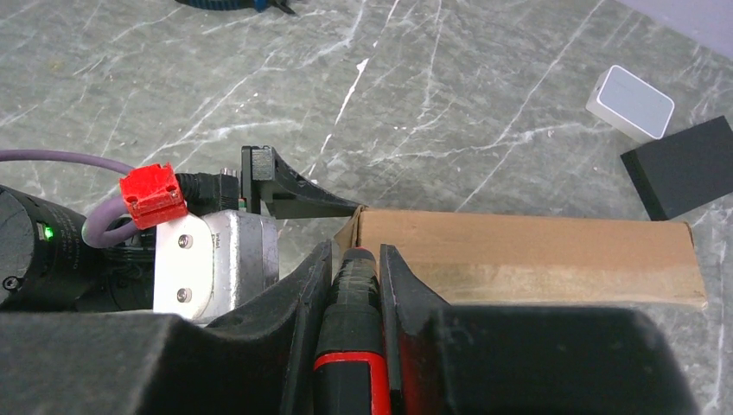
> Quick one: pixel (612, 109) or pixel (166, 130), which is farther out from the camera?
Pixel (612, 109).
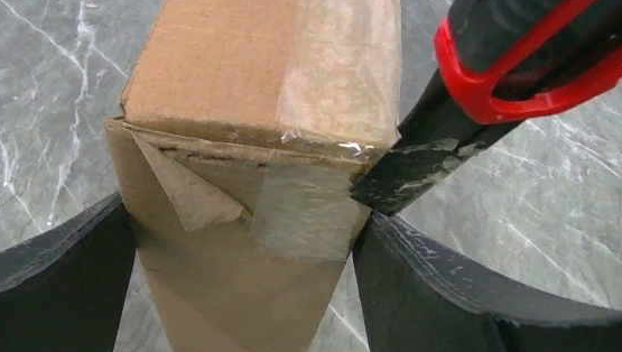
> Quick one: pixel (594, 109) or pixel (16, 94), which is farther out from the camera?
Pixel (594, 109).
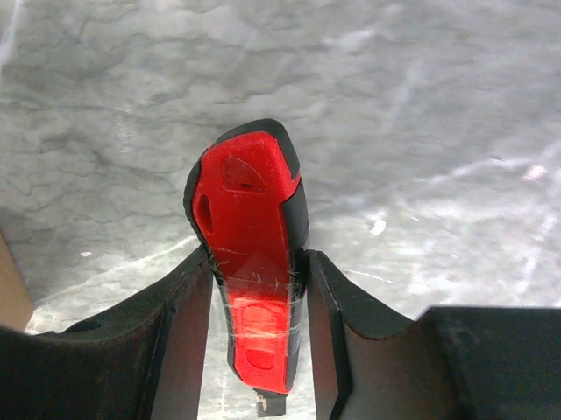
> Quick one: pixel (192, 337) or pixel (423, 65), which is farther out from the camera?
Pixel (423, 65).
